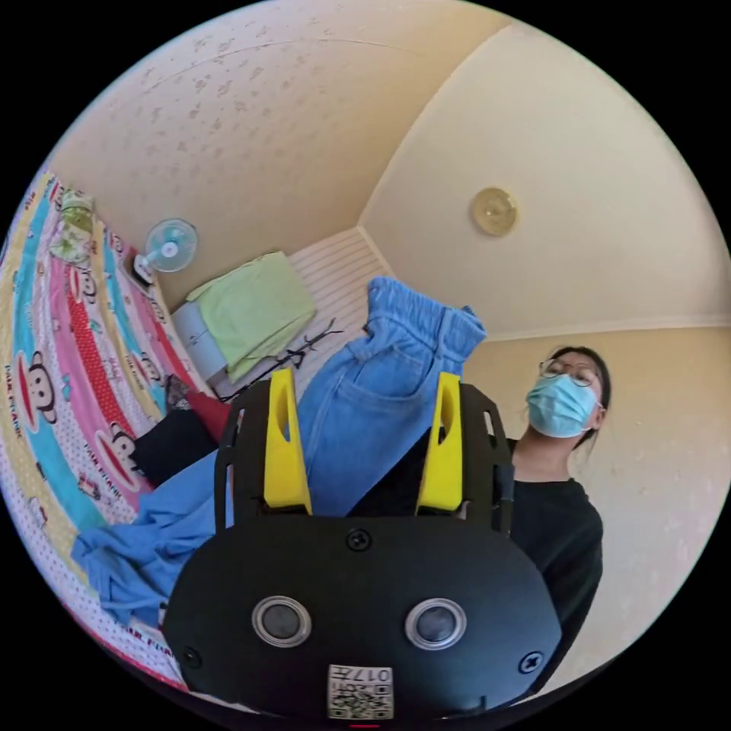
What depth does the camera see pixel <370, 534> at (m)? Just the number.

0.047

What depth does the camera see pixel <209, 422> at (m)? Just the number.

0.728

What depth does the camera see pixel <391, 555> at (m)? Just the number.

0.043

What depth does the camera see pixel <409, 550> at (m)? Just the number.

0.044

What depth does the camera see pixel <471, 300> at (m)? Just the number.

1.843

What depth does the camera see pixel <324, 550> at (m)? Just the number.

0.043

